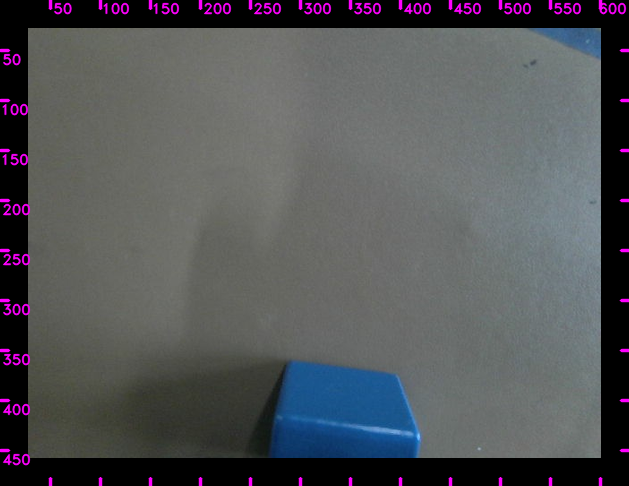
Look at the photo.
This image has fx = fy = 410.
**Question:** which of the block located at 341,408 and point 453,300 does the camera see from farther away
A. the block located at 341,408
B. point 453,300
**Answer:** B. point 453,300

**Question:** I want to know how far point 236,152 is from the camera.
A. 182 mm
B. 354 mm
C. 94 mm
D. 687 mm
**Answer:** A. 182 mm

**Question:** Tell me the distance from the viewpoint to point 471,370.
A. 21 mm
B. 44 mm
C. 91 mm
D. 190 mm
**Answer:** D. 190 mm

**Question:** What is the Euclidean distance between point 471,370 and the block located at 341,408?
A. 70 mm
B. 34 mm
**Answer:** A. 70 mm

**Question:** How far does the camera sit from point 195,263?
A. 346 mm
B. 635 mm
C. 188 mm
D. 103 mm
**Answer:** C. 188 mm

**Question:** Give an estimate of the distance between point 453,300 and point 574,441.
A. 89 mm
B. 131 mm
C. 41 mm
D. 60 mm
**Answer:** A. 89 mm

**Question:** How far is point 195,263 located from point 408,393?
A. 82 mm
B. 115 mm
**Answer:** B. 115 mm

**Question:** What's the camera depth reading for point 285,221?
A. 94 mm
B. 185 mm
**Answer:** B. 185 mm

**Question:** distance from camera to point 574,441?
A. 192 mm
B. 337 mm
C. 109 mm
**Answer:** A. 192 mm

